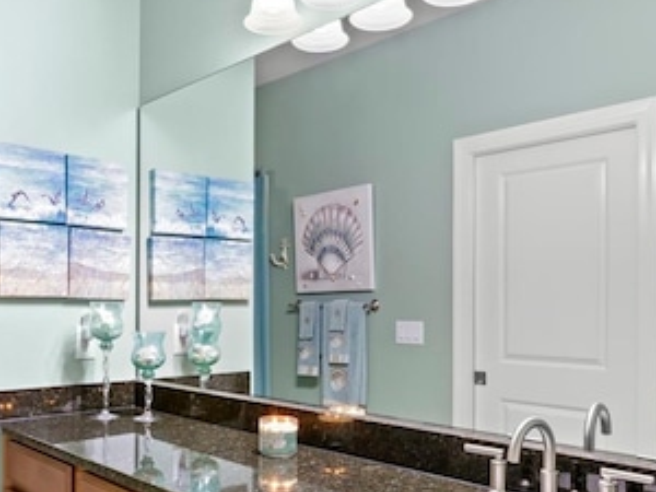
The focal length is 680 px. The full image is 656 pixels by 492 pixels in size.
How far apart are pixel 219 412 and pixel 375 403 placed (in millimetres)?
614

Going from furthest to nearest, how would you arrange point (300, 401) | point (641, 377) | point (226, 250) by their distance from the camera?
point (226, 250), point (300, 401), point (641, 377)

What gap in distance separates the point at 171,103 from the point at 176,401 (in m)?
1.07

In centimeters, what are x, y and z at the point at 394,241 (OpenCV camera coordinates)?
(16, -1, 173)

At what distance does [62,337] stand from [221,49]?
3.67 ft

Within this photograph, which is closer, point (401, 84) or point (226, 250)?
point (401, 84)

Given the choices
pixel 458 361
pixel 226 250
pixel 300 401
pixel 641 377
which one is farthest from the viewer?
pixel 226 250

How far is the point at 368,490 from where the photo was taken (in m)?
1.39

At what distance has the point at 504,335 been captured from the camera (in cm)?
150

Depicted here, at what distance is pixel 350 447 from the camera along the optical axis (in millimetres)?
1713

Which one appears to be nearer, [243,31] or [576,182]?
[576,182]

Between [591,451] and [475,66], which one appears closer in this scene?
[591,451]

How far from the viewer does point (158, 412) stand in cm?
232

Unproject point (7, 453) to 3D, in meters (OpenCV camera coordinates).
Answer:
(-1.02, 0.66, 2.03)

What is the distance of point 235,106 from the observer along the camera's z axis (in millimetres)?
2223

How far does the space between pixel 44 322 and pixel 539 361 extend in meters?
1.61

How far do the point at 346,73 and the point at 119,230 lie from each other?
1055 millimetres

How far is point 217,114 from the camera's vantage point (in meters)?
2.30

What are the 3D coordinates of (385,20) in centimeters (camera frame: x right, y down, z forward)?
(14, -56, 180)

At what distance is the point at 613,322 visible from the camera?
4.35 ft

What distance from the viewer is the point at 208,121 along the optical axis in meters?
2.33

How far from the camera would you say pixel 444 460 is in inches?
59.7

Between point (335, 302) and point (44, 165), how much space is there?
3.74 feet
